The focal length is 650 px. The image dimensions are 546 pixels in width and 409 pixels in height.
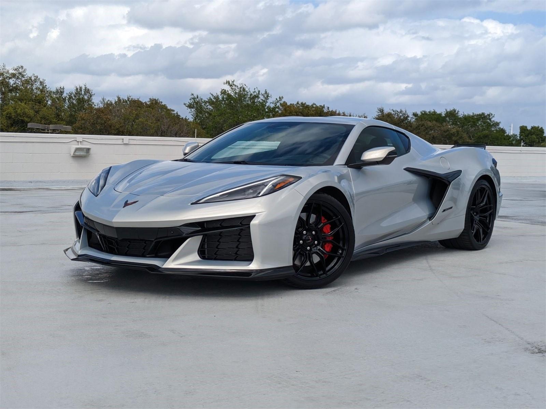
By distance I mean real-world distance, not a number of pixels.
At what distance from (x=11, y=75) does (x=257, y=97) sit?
24158 millimetres

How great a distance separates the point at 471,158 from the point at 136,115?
51.8 metres

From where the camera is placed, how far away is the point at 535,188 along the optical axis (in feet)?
64.0

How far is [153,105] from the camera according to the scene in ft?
241

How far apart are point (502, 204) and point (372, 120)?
25.6ft

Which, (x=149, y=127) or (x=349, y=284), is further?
(x=149, y=127)

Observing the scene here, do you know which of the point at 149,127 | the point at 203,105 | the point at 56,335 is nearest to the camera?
the point at 56,335

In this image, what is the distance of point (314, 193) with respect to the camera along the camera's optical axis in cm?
468

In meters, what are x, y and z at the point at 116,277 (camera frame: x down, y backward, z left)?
(0.57, -5.08, 1.22)

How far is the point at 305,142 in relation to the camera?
5.32 metres

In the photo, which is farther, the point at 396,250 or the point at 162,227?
the point at 396,250

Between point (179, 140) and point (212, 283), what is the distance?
1881cm

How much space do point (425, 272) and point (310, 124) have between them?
5.24 feet

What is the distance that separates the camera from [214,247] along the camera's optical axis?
4.34 m

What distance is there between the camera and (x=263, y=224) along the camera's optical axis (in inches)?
169

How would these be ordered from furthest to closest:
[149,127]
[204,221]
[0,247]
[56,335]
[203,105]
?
[203,105], [149,127], [0,247], [204,221], [56,335]

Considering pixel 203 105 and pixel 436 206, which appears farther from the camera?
pixel 203 105

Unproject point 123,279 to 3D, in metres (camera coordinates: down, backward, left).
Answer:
(0.58, -5.02, 1.15)

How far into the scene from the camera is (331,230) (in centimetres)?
487

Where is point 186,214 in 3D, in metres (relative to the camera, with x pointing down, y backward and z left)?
(0.07, -4.29, 0.57)

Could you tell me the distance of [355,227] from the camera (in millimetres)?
5098

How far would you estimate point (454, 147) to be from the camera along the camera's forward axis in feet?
22.2

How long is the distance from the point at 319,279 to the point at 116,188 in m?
1.66
